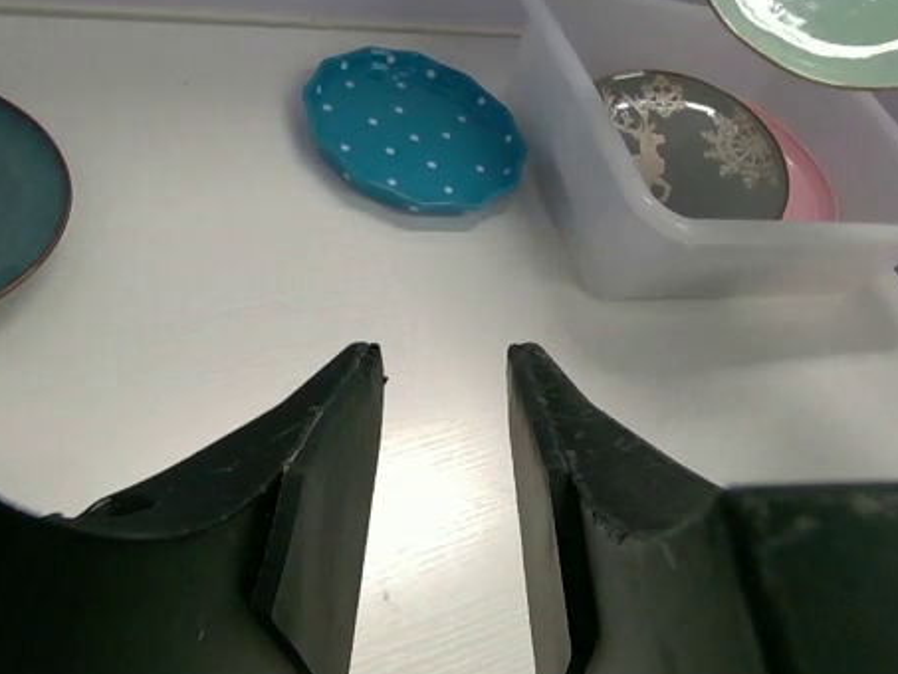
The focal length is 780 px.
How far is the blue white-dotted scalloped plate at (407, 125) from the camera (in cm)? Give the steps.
Physical size: about 19.6 cm
Edges: (308, 84), (518, 182)
Apparent size = sqrt((518 - 308)^2 + (182 - 84)^2) = 232 px
Depth = focal length * physical size / apparent size = 780 * 19.6 / 232 = 65.9 cm
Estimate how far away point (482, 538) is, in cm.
46.3
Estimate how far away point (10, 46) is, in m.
0.578
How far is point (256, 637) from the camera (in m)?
0.069
